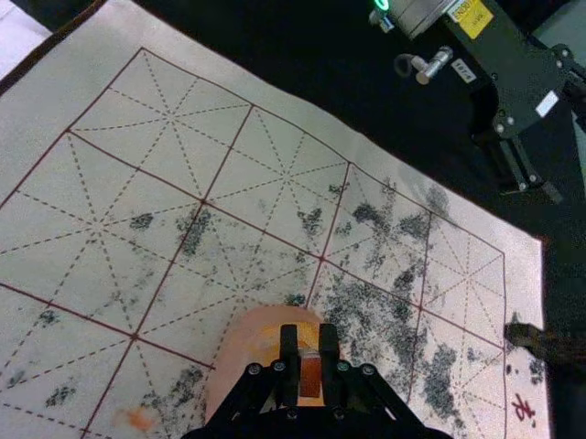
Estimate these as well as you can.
The range offset of the dish located at <240, 351> beyond the small orange-ended block located at <310, 377> is 7 cm.
Measured in 3D, the distance from the dish located at <240, 351> to the small orange-ended block located at <310, 377> is 8 cm.
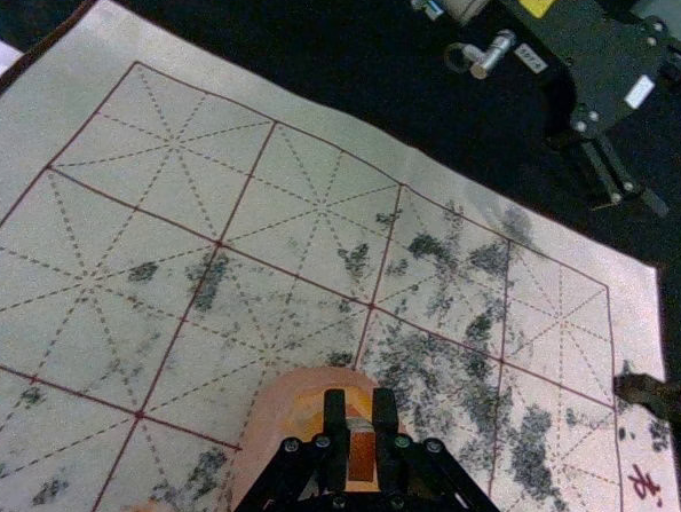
The range offset of pixel <668, 464> beyond pixel <31, 223> is 9 cm.
Measured in 3D, the distance from the block located at <362, 455> to pixel <668, 464> is 29 cm.
